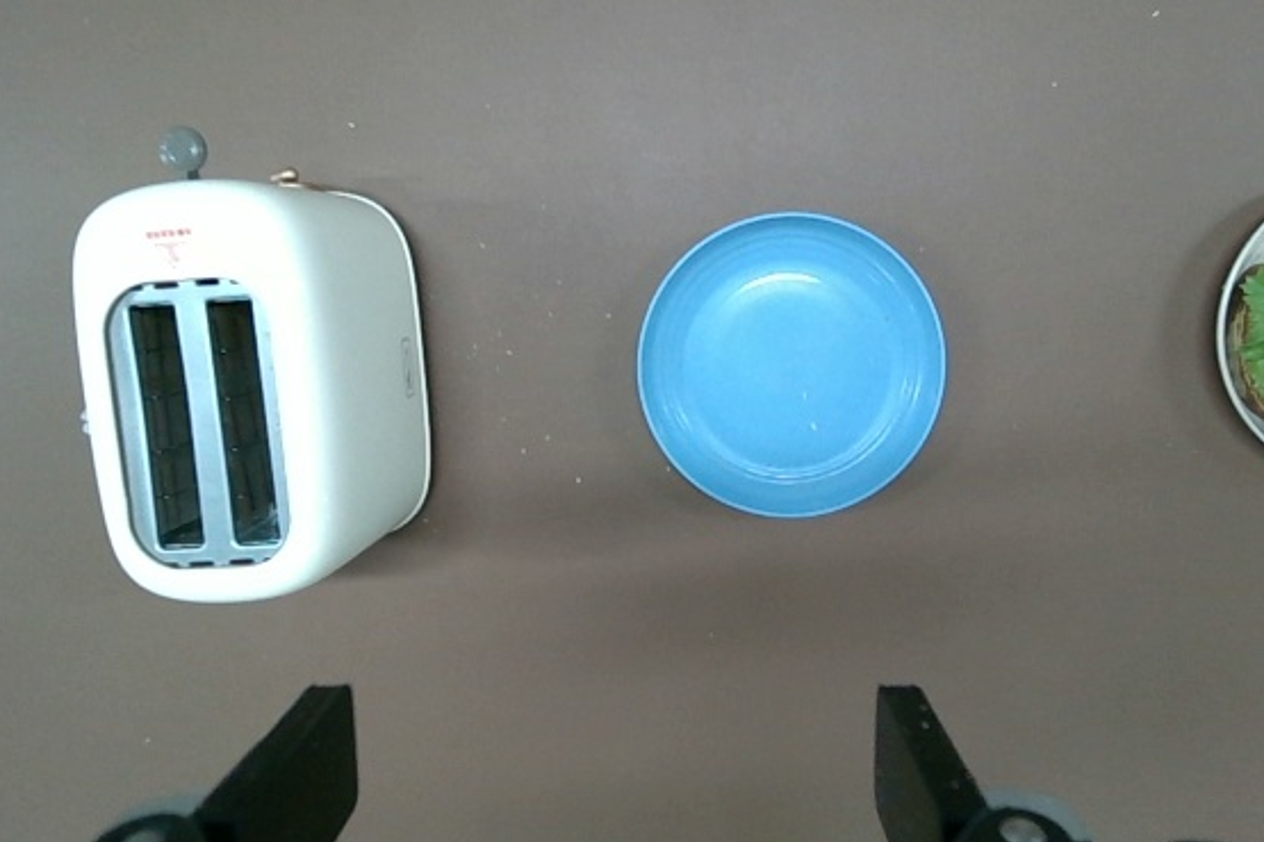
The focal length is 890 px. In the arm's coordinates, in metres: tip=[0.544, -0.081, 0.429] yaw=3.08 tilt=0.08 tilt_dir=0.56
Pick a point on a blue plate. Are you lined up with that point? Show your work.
Blue plate: pixel (791, 353)
Going straight down, the gripper lands at: (703, 374)
Offset right in the picture: about 0.058 m
Offset up in the picture: about 0.013 m
Picture right, in the arm's axes = (cos(yaw), sin(yaw)) = (cos(3.08), sin(3.08)) = (-0.998, 0.062)
Picture up, in the arm's axes = (-sin(yaw), cos(yaw)) = (-0.062, -0.998)
Move = offset right * picture right + offset up * picture up = 0.058 * (-0.998, 0.062) + 0.013 * (-0.062, -0.998) = (-0.059, -0.009) m
New position = tip + move = (0.544, -0.081) + (-0.059, -0.009) = (0.485, -0.090) m
Distance to move = sqrt((-0.059)^2 + (-0.009)^2) = 0.060 m
Lined up (within 0.02 m)? 0.060 >= 0.02, so no
